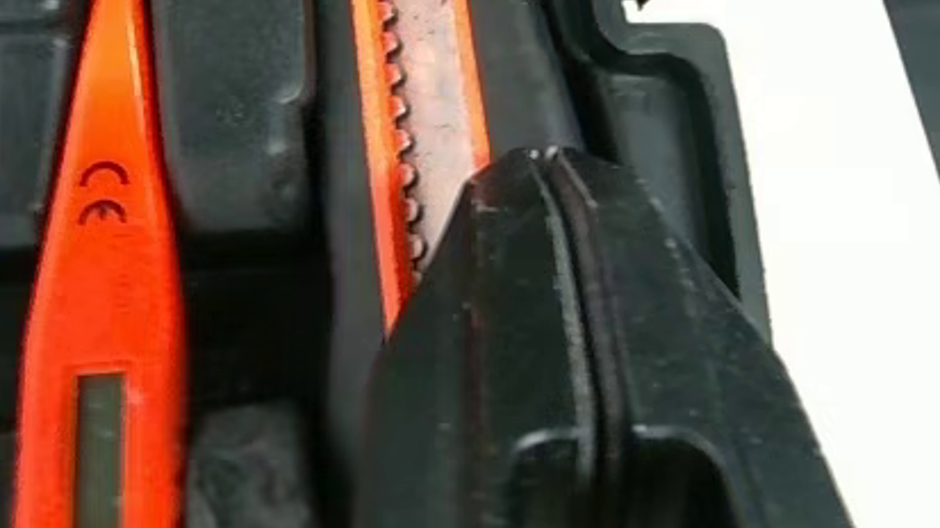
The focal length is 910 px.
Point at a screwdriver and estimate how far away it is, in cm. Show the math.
Position in the image: (99, 451)
Edges: (39, 271), (176, 277)
Span in pixels = √((176 − 39)² + (277 − 271)²) = 137 px
Actual span ≈ 1.5 cm
Distance = focal length × actual span / span in pixels = 910 × 1.5 / 137 = 10.0 cm
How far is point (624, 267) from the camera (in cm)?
7.0
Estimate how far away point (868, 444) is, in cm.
12.6
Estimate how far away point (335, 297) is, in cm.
11.1
